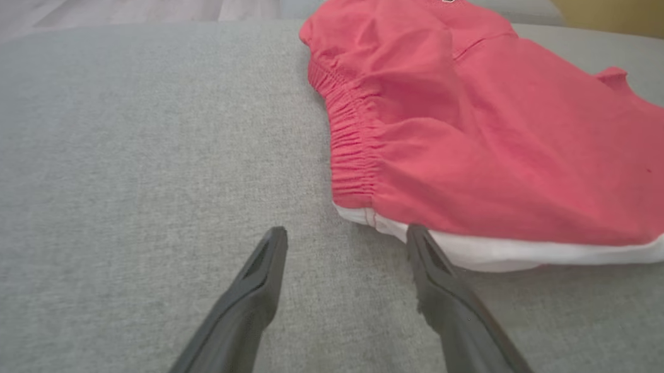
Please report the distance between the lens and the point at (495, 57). From where the picture was taken, the point at (495, 57) is about 21.9 centimeters away.
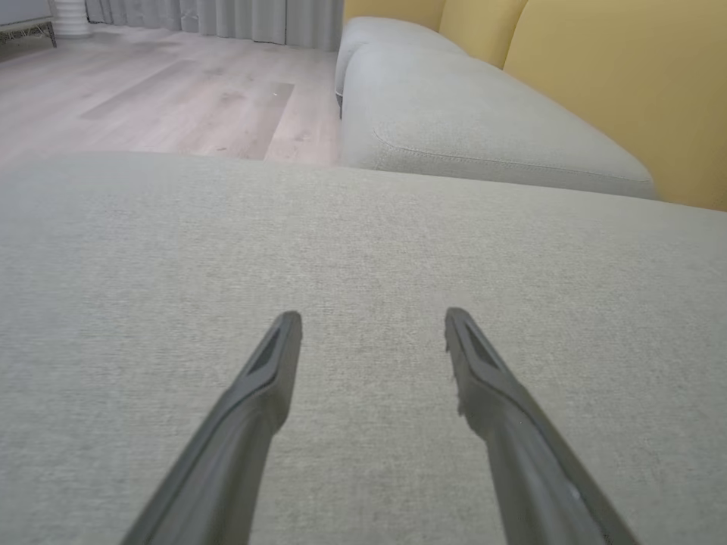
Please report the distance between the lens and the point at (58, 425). From where the picture was taken, the point at (58, 425) is about 15.1 centimeters away.
